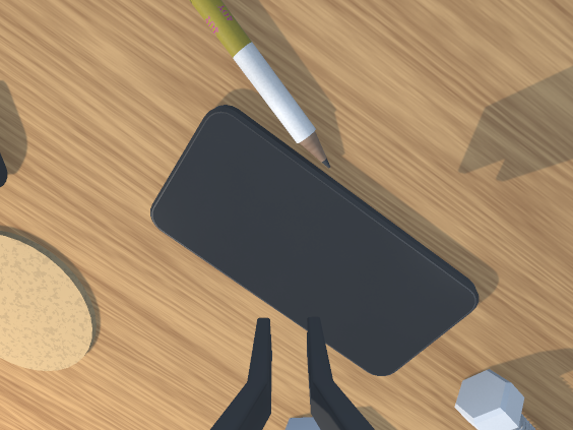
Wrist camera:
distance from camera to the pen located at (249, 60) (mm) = 152
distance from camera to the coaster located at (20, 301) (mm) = 231
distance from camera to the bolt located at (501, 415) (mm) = 181
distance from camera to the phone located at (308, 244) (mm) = 181
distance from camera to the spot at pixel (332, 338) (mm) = 200
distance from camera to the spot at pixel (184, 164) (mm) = 175
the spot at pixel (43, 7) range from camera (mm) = 165
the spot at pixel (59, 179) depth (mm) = 198
